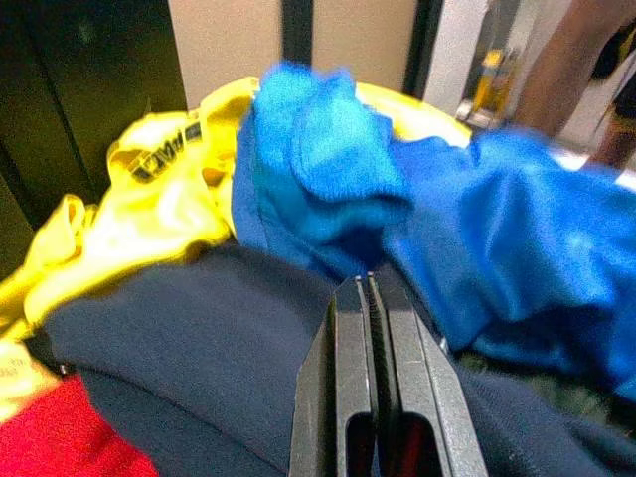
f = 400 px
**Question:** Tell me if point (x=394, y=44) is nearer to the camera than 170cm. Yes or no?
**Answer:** yes

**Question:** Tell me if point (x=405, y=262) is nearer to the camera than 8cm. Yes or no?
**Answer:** no

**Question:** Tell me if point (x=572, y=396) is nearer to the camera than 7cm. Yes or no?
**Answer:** no

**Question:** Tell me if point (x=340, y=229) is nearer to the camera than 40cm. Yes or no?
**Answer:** yes

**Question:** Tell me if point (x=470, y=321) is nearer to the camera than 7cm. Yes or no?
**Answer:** no

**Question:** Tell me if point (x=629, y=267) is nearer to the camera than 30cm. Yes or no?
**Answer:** yes

